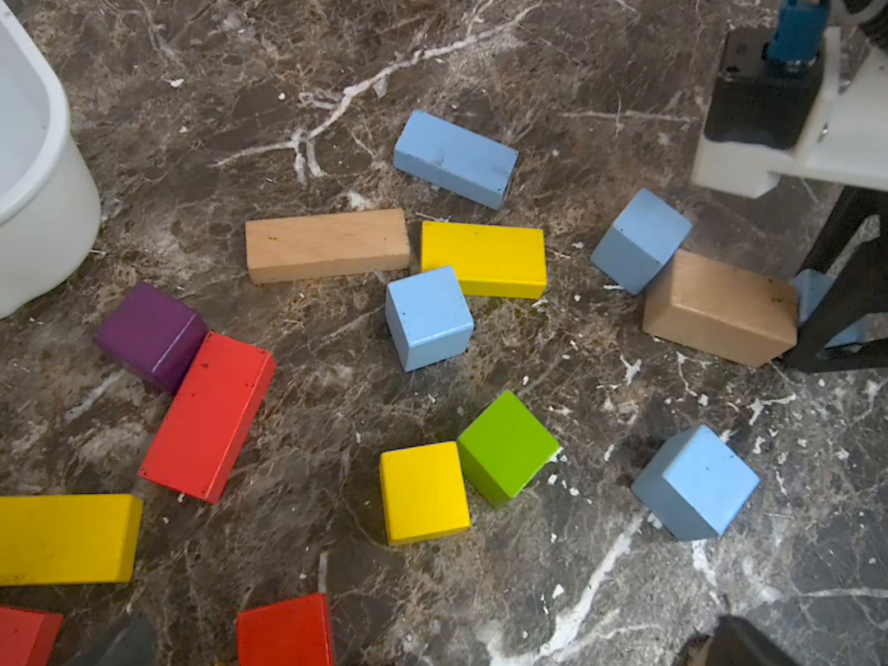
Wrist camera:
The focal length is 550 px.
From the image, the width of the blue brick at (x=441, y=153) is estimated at 0.032 m.
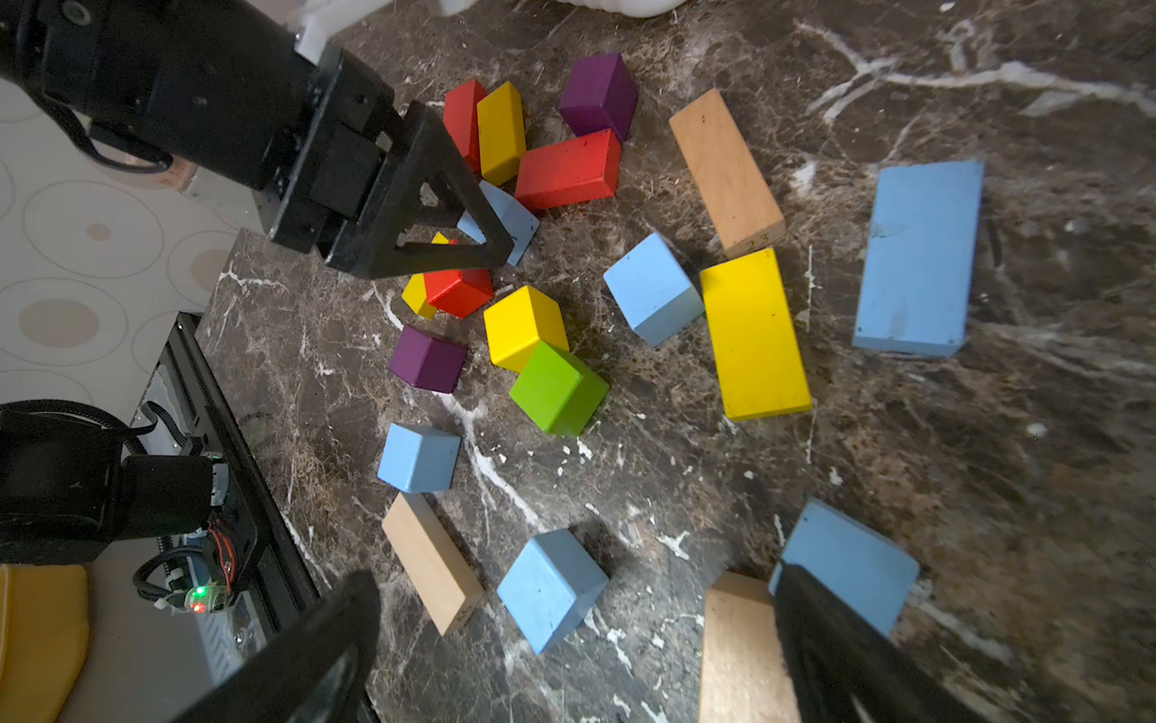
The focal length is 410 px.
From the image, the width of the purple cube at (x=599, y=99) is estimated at 0.039 m.
